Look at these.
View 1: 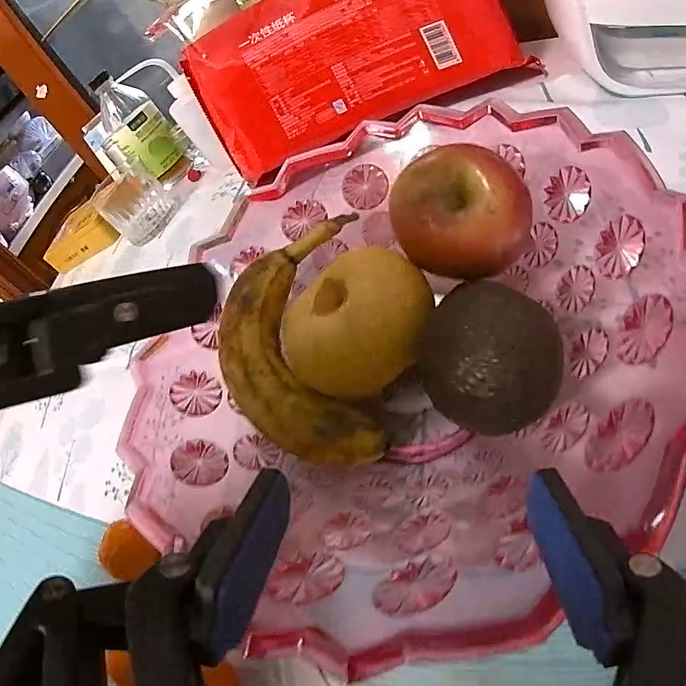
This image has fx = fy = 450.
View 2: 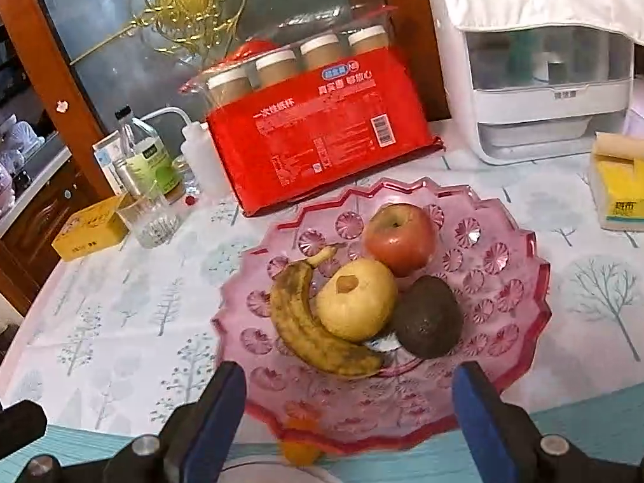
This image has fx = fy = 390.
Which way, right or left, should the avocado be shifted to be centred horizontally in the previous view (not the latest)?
Left.
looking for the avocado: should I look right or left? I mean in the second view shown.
Right.
